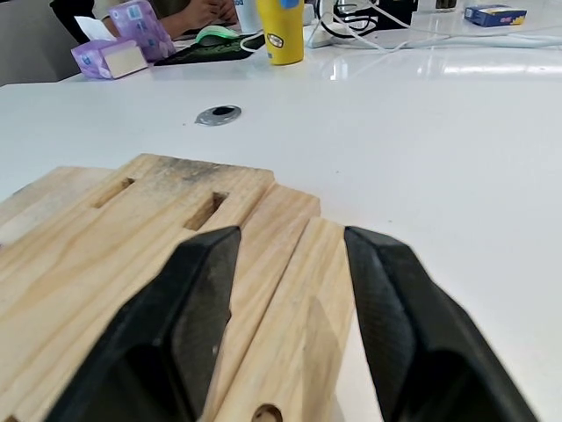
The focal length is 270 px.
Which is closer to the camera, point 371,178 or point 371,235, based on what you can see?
point 371,235

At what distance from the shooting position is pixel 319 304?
11.8 cm

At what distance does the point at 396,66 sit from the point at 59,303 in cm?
47.9

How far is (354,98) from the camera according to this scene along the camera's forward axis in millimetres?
334

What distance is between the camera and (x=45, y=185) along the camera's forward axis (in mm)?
222

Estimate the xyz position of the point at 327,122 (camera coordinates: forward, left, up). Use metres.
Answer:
(0.293, -0.047, 0.112)

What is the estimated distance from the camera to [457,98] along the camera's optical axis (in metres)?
0.293

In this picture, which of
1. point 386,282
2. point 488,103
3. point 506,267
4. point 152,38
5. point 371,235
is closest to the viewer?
point 386,282

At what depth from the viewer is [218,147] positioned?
0.929 feet

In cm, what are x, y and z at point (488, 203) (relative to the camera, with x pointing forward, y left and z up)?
(17.6, -13.4, 1.4)

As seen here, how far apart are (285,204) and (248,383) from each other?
0.334 feet

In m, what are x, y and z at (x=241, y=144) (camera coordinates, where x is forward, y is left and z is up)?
(0.281, 0.045, 0.084)

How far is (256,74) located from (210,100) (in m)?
0.125

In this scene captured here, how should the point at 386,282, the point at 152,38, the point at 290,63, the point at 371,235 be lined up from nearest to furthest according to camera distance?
the point at 386,282, the point at 371,235, the point at 290,63, the point at 152,38

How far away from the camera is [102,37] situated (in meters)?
0.578

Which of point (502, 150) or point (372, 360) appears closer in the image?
point (372, 360)

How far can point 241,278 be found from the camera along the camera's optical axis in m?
0.134

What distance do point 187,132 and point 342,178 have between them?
0.210m

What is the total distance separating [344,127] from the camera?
0.278 metres

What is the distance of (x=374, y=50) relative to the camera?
1.584 ft

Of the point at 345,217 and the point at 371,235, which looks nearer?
the point at 371,235

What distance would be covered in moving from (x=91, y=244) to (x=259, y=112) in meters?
0.252

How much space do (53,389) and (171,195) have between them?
0.119 meters
